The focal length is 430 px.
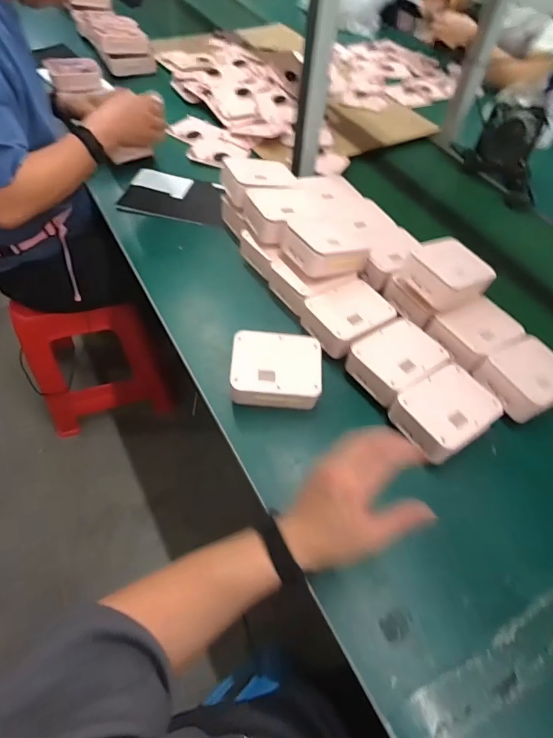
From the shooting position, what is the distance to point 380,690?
0.444 m

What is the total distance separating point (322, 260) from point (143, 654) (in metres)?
0.535

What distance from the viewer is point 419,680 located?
450 mm

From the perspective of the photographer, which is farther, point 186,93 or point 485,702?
point 186,93

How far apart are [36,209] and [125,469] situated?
2.629 ft

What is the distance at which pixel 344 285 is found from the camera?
711 millimetres

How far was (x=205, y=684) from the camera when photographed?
0.997m

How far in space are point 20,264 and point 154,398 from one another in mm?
534

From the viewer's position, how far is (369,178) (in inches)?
42.62

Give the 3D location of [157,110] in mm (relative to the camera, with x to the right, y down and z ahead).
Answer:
(-215, -468, 783)

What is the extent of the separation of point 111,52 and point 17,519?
4.285 ft

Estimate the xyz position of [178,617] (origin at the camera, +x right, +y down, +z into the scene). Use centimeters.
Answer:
(-8.7, 22.1, 38.4)

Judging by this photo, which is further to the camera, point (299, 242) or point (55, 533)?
point (55, 533)

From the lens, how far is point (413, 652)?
46.4cm

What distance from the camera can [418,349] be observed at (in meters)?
0.636

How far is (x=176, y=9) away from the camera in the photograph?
2.125 m

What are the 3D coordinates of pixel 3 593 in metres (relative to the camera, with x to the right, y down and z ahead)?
(-0.698, 0.575, 1.105)

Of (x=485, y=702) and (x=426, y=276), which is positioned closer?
(x=485, y=702)

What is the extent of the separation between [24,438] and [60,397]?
16.8 centimetres

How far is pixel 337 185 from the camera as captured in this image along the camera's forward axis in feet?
2.828

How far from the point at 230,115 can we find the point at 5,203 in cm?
59.7

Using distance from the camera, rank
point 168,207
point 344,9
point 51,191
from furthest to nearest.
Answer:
point 344,9 > point 168,207 > point 51,191

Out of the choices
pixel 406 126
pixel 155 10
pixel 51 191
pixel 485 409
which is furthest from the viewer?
pixel 155 10
